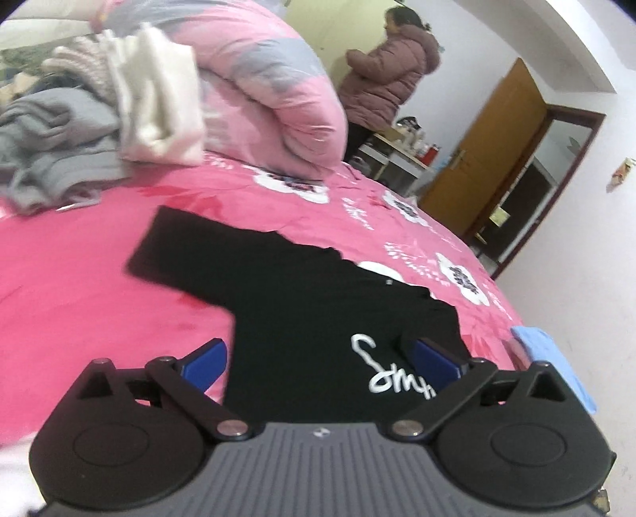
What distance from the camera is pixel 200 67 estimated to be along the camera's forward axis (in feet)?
1.694

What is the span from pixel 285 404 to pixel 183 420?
19.6 centimetres

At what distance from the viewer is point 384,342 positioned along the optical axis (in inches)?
14.95

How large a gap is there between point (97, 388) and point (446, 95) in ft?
9.113

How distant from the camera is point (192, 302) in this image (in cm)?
27.5

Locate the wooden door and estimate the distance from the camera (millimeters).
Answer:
[489, 159], 2103 millimeters

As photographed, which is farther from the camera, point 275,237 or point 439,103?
point 439,103

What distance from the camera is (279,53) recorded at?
1.707 ft

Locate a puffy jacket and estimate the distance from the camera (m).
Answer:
(386, 76), 1.176 m

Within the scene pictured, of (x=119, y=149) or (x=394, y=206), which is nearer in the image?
(x=119, y=149)

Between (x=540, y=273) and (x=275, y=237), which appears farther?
(x=540, y=273)

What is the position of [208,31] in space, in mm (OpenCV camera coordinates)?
(-249, -538, 465)

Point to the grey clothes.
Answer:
(56,131)

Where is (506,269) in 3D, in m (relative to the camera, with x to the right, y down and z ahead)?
(1.418, -0.020, 1.934)

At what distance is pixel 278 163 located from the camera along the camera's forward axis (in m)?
0.674

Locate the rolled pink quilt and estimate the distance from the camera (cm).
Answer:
(270, 92), 55.0 cm

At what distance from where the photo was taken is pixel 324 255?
0.472 meters

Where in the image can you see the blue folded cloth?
[553,362]

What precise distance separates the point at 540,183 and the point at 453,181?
160.7 centimetres

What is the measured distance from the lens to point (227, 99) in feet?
1.847

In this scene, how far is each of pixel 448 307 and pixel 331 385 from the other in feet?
1.216

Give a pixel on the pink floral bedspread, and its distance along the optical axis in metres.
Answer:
(80, 298), 0.199 metres

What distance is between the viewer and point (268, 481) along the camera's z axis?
0.148ft
